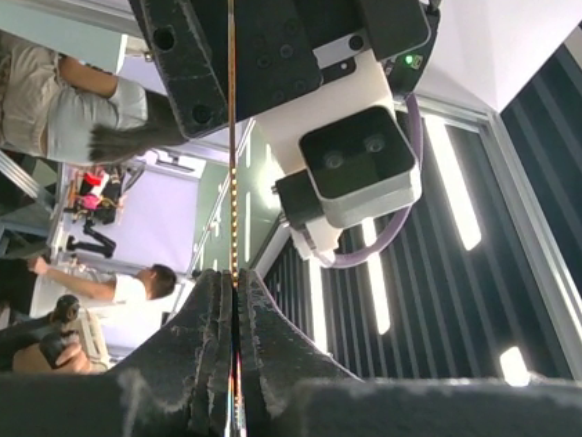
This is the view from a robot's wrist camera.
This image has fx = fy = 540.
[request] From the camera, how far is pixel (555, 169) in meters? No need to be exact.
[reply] 2.7 meters.
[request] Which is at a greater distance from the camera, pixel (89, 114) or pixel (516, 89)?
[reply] Pixel (89, 114).
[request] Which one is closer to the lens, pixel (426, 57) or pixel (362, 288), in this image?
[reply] Pixel (426, 57).
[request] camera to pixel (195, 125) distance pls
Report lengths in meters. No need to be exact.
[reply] 0.2 meters.
